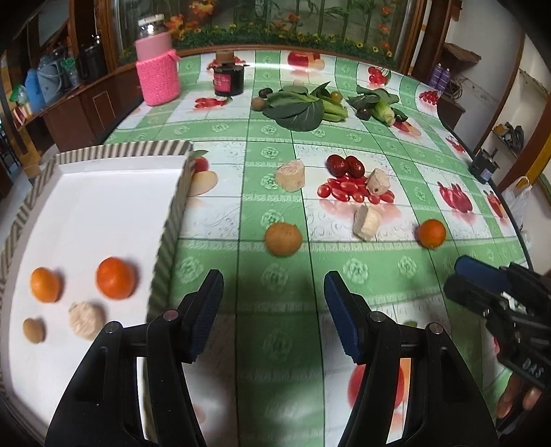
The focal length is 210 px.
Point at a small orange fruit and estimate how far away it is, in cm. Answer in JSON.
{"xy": [115, 276], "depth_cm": 11.5}
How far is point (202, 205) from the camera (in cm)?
18.9
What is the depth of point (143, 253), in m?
0.152
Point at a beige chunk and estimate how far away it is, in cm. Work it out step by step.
Location: (289, 174)
Edges: (275, 176), (304, 175)
Size in pixels = sqrt((304 - 275)**2 + (176 - 175)**2) = 29 px
Actual size ~ 2.8 cm
Distance = focal length * actual size / size in pixels = 210 * 2.8 / 29 = 20.3 cm
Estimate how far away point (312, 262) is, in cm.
16.6
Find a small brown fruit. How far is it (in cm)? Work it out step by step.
Location: (284, 238)
Edges: (264, 239), (302, 239)
Size in pixels = 302 - 264 = 38 px
Actual size ~ 2.8 cm
Distance = focal length * actual size / size in pixels = 210 * 2.8 / 38 = 15.5 cm
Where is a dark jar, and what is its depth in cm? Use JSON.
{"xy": [228, 81], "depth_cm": 30.8}
